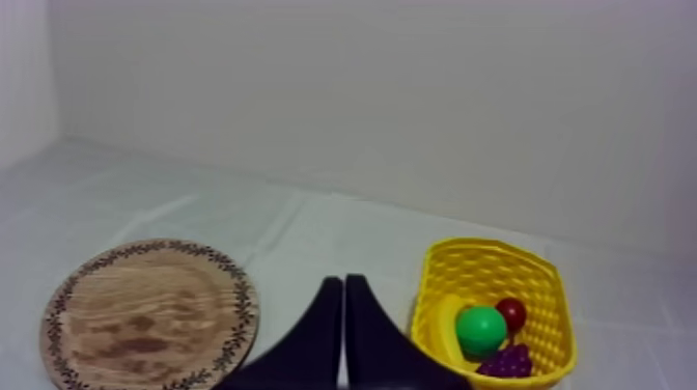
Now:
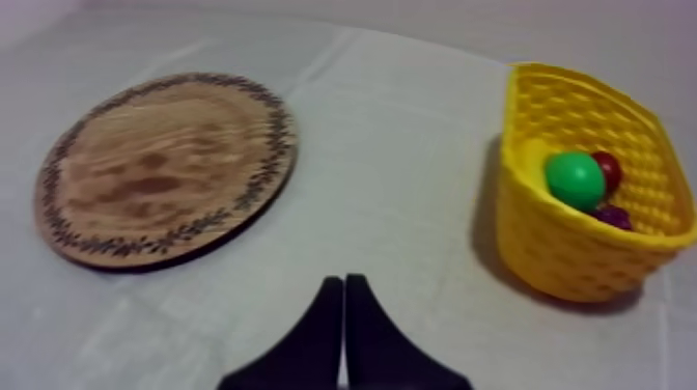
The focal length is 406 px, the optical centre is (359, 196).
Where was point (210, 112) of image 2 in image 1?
[184, 280]
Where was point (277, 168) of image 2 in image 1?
[245, 336]
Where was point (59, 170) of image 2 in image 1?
[60, 323]
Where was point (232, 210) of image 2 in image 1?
[212, 370]
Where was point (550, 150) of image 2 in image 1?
[464, 302]
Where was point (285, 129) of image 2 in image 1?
[248, 300]
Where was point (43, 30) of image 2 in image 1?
[21, 163]
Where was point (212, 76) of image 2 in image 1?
[182, 244]
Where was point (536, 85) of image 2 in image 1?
[451, 254]
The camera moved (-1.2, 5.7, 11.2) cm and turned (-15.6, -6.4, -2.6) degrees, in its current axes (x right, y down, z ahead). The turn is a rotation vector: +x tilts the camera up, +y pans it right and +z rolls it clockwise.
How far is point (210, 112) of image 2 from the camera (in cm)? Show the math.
Match in image 1: (184, 280)
Lens distortion: too large to triangulate
Estimated depth ≈ 44.0 cm
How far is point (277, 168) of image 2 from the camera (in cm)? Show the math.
Match in image 1: (245, 336)
Lens distortion: too large to triangulate
Estimated depth ≈ 36.8 cm
